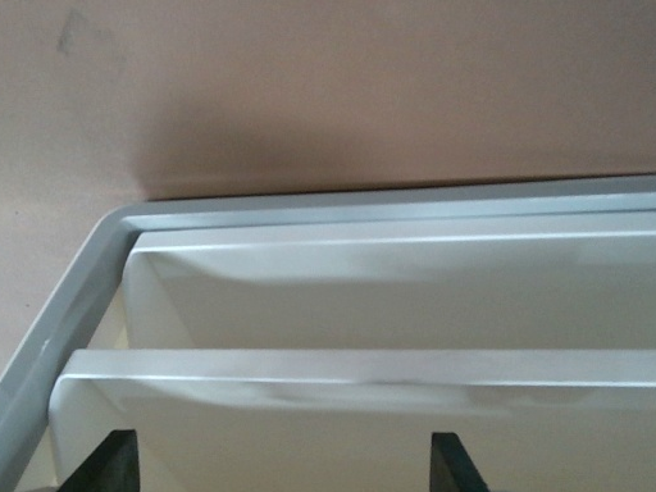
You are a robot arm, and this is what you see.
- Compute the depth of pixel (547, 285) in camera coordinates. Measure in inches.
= 8.5
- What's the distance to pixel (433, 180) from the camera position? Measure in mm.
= 213
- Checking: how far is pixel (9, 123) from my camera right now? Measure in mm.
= 218
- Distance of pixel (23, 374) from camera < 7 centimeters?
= No.
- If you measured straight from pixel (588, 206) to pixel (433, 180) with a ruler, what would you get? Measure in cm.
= 6.1
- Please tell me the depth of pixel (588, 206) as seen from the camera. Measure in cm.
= 19.6
